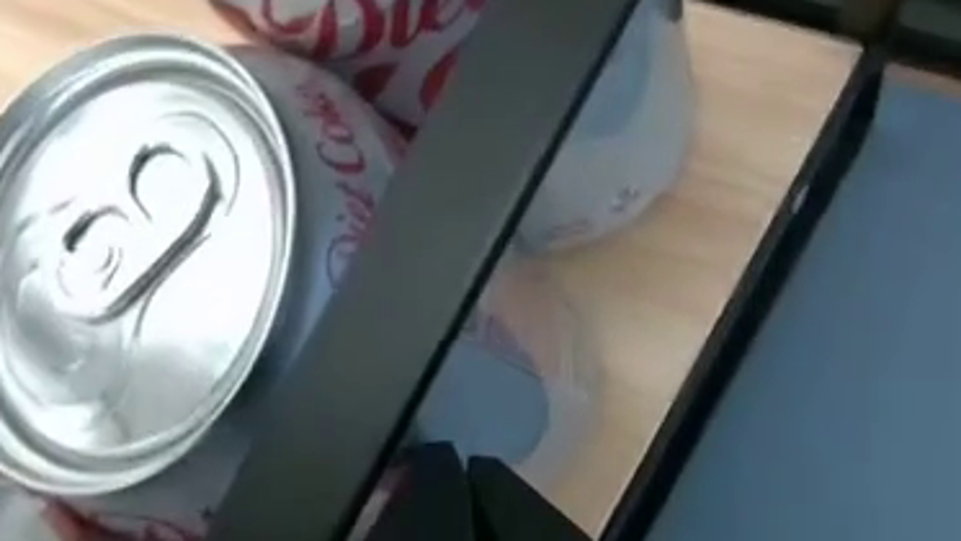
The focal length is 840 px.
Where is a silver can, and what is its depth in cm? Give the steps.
Pixel: (179, 173)
Opposite edges: (13, 475), (254, 49)
Apparent size = sqrt((254 - 13)**2 + (475 - 49)**2) = 489 px
Physical size ~ 6.0 cm
Distance = focal length * physical size / apparent size = 840 * 6.0 / 489 = 10.3 cm
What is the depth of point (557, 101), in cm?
8.7
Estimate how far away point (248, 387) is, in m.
0.093
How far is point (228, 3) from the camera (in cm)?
11.4
